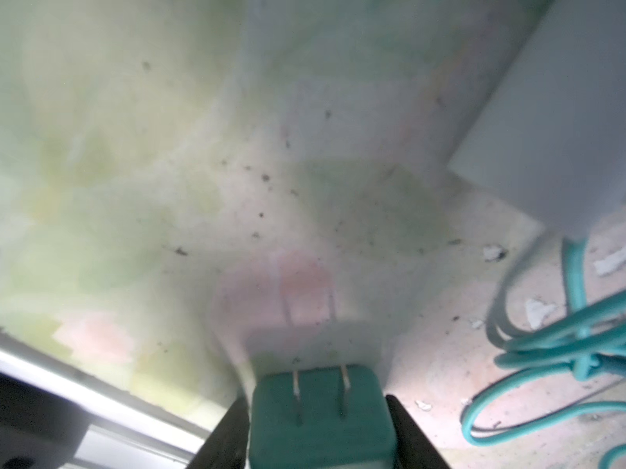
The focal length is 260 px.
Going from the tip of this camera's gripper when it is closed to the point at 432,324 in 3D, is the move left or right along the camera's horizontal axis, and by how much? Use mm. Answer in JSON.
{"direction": "right", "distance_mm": 36}

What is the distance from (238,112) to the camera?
47 mm

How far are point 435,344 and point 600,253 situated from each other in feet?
0.166

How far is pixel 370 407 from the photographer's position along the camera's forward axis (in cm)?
7.1

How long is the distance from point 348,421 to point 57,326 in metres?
0.078

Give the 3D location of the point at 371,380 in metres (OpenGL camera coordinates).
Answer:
(0.018, -0.043, -0.079)

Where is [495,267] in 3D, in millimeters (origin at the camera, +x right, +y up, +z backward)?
(50, -9, -71)

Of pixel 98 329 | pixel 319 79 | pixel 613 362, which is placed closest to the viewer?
pixel 319 79

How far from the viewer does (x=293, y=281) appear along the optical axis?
0.066m

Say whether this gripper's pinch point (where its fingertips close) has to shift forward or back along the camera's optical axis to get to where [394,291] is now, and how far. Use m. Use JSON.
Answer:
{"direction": "back", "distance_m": 0.021}

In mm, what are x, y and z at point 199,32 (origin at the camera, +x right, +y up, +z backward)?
(-17, 28, -42)

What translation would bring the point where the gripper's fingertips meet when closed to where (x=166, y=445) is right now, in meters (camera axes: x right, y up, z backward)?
(-0.058, -0.021, -0.006)

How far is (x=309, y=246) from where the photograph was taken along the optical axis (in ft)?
0.201

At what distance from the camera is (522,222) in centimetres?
6.4

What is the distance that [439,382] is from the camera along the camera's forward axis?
96 mm

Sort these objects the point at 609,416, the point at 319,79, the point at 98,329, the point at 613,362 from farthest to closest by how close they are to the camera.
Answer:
the point at 609,416, the point at 613,362, the point at 98,329, the point at 319,79

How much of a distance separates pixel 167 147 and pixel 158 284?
3.1cm

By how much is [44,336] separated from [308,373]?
0.231ft

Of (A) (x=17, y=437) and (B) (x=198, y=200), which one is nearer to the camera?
(B) (x=198, y=200)

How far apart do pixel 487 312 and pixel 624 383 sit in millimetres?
101

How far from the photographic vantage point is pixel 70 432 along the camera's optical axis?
3.26 inches

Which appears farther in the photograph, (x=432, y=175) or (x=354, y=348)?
(x=354, y=348)

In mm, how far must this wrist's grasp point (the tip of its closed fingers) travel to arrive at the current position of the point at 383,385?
25

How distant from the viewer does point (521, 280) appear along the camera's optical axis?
7.4 centimetres

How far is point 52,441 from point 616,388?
224 mm

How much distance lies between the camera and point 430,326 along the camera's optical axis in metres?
0.080
